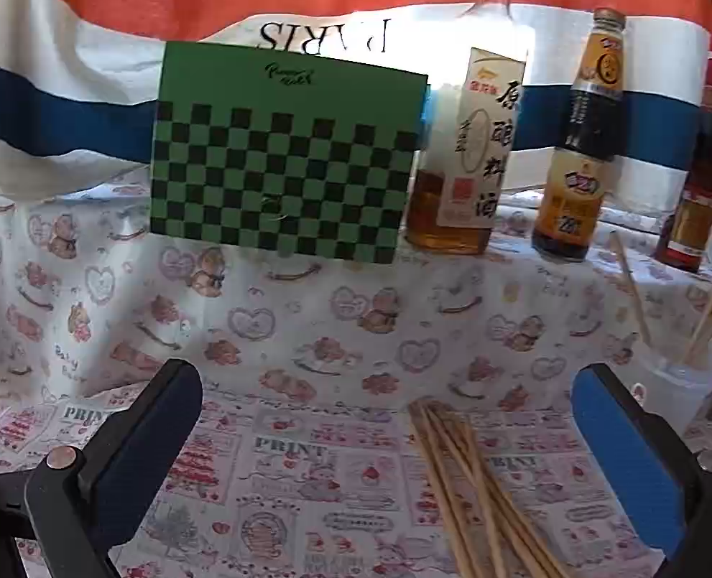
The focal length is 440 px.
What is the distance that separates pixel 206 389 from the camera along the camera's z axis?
0.360m

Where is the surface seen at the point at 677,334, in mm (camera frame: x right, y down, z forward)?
(341, 60, 381)

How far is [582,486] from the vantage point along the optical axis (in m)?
0.298

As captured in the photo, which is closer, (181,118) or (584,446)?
(181,118)

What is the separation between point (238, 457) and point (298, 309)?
0.119 m

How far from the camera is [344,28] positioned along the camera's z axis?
1.108 ft

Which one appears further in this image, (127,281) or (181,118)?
(127,281)

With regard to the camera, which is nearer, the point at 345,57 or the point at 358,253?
the point at 358,253

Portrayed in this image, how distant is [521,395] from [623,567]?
0.650ft

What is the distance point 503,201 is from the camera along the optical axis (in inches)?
17.00

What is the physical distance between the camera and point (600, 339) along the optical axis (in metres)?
0.371

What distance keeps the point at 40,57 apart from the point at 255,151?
0.672 feet

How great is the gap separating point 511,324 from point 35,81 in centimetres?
44.3

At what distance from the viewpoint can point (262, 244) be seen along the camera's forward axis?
11.41 inches

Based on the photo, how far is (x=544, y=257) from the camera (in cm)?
37.4

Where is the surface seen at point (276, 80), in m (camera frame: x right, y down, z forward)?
(-0.050, -0.125, 0.242)

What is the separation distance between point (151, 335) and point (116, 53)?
0.230 m

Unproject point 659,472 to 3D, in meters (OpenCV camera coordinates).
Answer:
(0.056, 0.037, 0.064)

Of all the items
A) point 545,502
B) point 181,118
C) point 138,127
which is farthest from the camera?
point 138,127

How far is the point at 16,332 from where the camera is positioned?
325 mm

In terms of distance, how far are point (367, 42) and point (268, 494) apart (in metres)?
0.359

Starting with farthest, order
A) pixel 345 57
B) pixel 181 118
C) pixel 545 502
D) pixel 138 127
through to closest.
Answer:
pixel 345 57, pixel 138 127, pixel 545 502, pixel 181 118

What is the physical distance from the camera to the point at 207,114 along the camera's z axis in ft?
0.814
